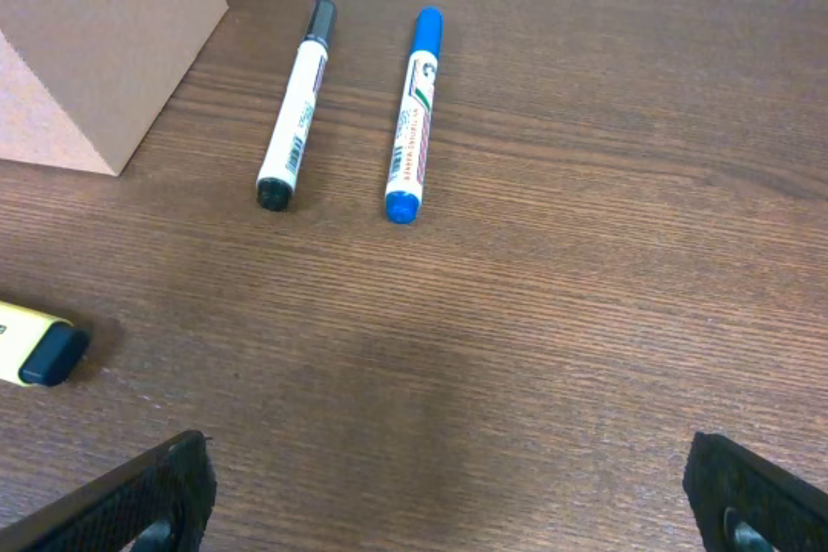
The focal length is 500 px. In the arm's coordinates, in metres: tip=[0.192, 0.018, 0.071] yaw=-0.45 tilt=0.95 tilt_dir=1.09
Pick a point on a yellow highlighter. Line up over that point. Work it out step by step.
Yellow highlighter: pixel (26, 345)
Going straight down, the gripper lands at: (445, 500)
Gap right in the image ≈ -0.148 m
Gap up in the image ≈ 0.046 m
Image right, in the arm's axes = (cos(yaw), sin(yaw)) = (cos(-0.45), sin(-0.45)) = (0.900, -0.435)
Image up, in the arm's axes = (-sin(yaw), cos(yaw)) = (0.435, 0.900)
Move = gap right × image right + gap up × image up = -0.148 × (0.900, -0.435) + 0.046 × (0.435, 0.900) = (-0.113, 0.106) m
New position = tip + move = (0.192, 0.018) + (-0.113, 0.106) = (0.079, 0.124) m
Distance to move = √((-0.113)² + 0.106²) = 0.155 m
Already lined up (within 0.02 m)? 0.155 ≥ 0.02, so no
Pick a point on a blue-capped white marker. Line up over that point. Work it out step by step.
Blue-capped white marker: pixel (405, 181)
Going straight down, the gripper lands at: (445, 500)
Gap right in the image ≈ -0.018 m
Gap up in the image ≈ 0.122 m
Image right, in the arm's axes = (cos(yaw), sin(yaw)) = (cos(-0.45), sin(-0.45)) = (0.900, -0.435)
Image up, in the arm's axes = (-sin(yaw), cos(yaw)) = (0.435, 0.900)
Move = gap right × image right + gap up × image up = -0.018 × (0.900, -0.435) + 0.122 × (0.435, 0.900) = (0.037, 0.118) m
New position = tip + move = (0.192, 0.018) + (0.037, 0.118) = (0.229, 0.136) m
Distance to move = √(0.037² + 0.118²) = 0.124 m
Already lined up (within 0.02 m)? 0.124 ≥ 0.02, so no
